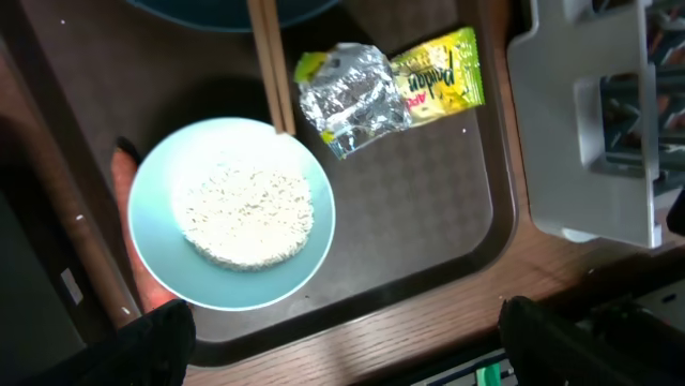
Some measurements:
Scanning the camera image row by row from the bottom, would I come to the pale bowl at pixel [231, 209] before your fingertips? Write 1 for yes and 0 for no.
0
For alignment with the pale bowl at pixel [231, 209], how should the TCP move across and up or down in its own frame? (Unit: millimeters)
left by 77 / down by 42
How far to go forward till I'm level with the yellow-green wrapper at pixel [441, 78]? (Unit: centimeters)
19.6
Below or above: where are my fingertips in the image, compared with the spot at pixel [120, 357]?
above
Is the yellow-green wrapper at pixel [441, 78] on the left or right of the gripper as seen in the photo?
right
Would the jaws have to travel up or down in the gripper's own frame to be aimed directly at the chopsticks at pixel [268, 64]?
up
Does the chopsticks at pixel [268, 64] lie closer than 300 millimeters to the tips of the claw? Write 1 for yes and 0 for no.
1
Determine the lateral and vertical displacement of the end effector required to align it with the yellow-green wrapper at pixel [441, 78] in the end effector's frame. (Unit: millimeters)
right by 71 / up by 36
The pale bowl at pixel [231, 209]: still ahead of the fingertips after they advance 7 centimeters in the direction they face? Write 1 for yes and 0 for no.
1
